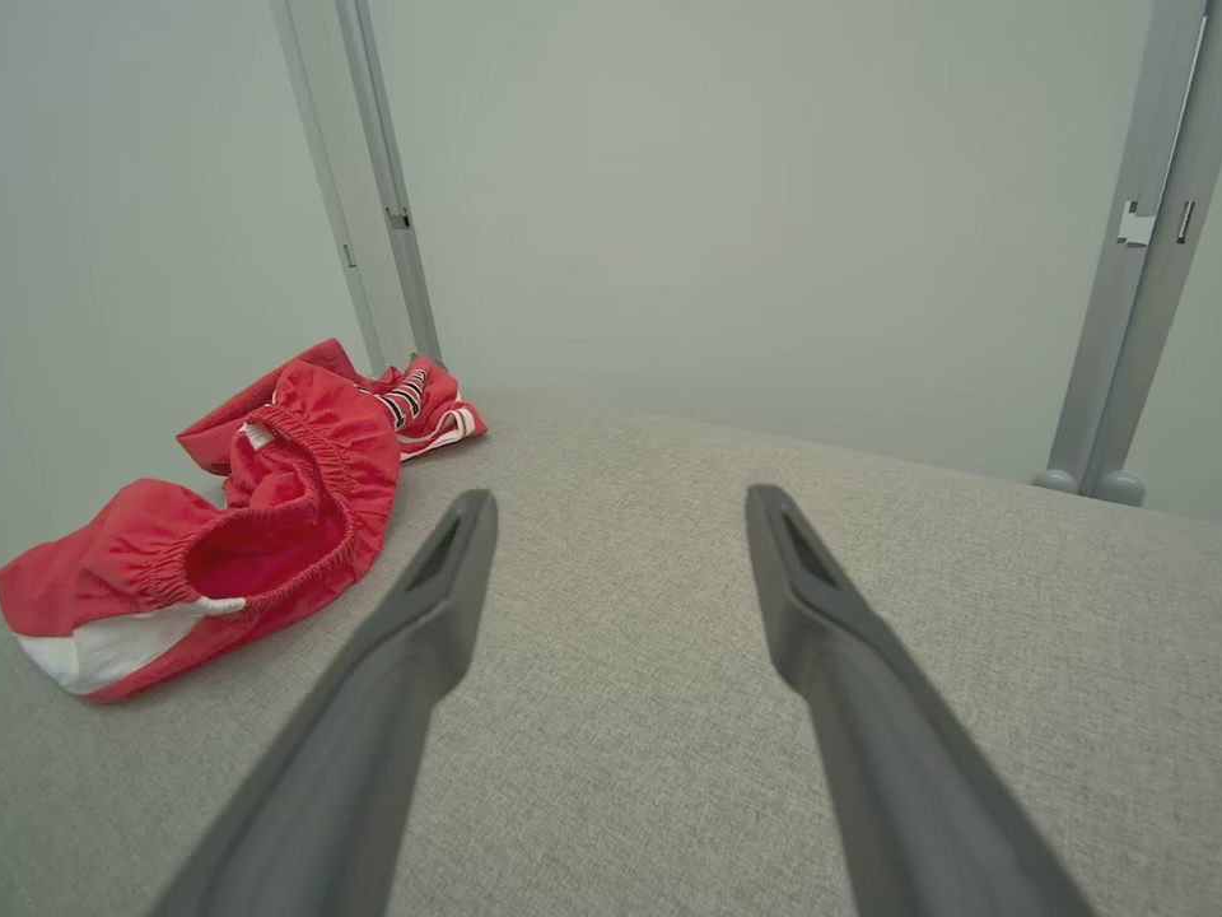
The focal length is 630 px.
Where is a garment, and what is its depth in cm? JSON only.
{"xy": [253, 511], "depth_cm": 30.5}
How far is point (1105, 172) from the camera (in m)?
0.503
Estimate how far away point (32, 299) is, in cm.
66.8
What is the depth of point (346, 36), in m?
0.883
